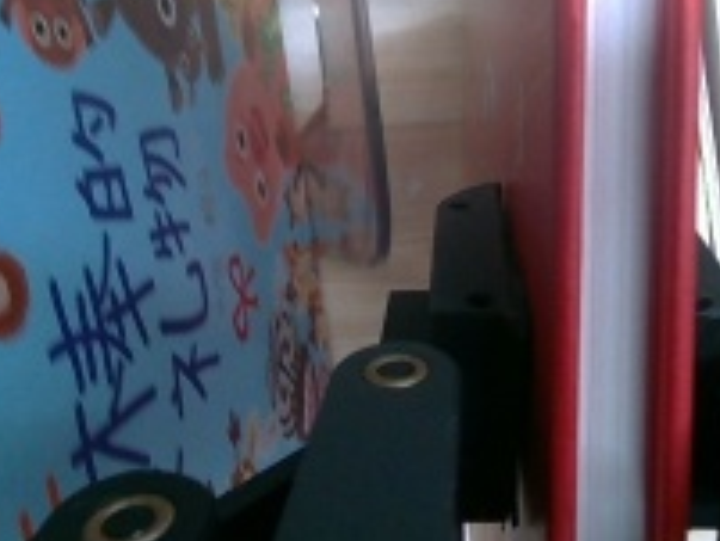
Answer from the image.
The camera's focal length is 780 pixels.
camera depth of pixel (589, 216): 6.8 centimetres.
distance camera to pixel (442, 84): 31.0 centimetres.
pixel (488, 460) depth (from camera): 8.7 centimetres.
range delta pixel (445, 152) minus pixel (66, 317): 17.5 centimetres.
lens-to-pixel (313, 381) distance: 27.7 centimetres.
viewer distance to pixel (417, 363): 7.8 centimetres.
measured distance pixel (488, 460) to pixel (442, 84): 24.3 centimetres.
